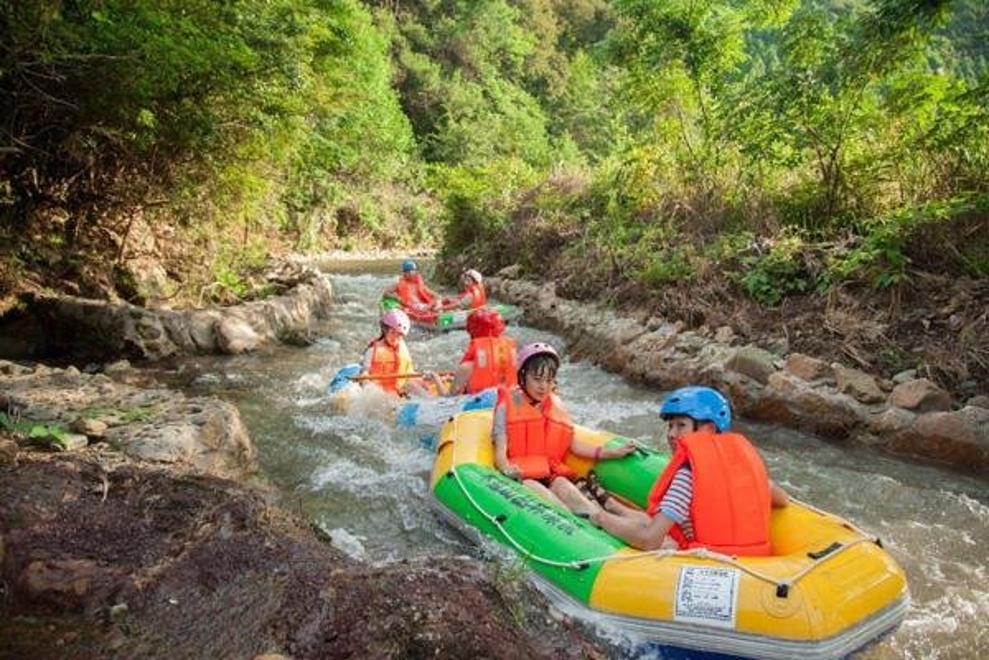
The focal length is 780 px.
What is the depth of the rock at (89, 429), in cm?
448.0
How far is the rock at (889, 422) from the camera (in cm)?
618.0
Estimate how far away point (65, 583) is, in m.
2.738
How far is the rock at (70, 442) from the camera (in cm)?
418.4
